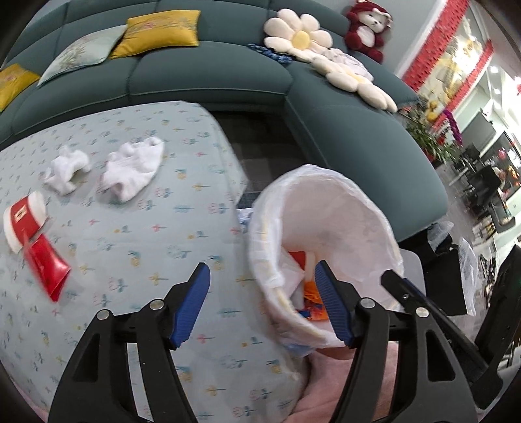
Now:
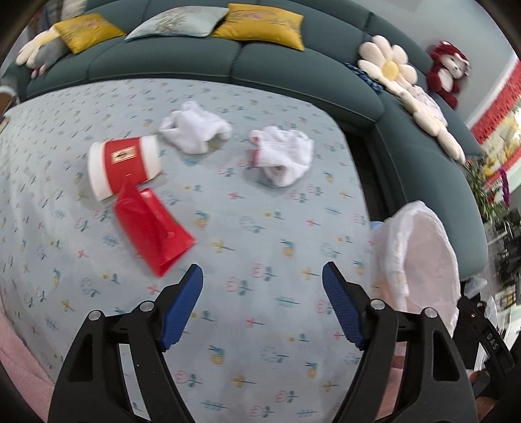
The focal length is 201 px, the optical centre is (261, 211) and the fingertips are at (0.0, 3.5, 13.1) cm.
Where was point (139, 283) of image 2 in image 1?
[48, 309]
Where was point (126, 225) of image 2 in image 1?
[33, 268]
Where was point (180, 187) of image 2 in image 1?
[59, 226]
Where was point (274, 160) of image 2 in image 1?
[111, 180]
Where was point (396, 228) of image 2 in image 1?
[260, 208]
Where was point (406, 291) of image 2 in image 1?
[278, 279]
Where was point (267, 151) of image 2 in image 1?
[110, 172]
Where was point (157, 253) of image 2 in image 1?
[44, 284]
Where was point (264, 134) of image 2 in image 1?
[117, 154]
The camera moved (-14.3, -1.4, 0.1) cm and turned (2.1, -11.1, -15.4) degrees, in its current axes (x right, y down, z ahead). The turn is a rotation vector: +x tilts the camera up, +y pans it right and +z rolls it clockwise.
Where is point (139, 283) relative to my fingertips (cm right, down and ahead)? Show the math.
Match in image 1: (48, 309)
Lens distortion: too large to triangulate
Depth ≈ 15.7 cm
Right of the camera ≈ -11.6 cm
Down from the camera ≈ 6.9 cm
From the fingertips = (right, down, depth) - fingertips = (-11.6, 6.9, 15.7) - (0.0, 3.5, 13.1) = (-11.6, 3.4, 2.6) cm
Between the fingers? no
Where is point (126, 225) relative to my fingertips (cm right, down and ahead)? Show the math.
Match in image 1: (33, 268)
Lens distortion: too large to triangulate
Depth ≈ 16.7 cm
Right of the camera ≈ -13.5 cm
Down from the camera ≈ 1.4 cm
From the fingertips = (right, down, depth) - fingertips = (-13.5, 1.4, 16.7) - (0.0, 3.5, 13.1) = (-13.5, -2.1, 3.6) cm
Between the fingers? no
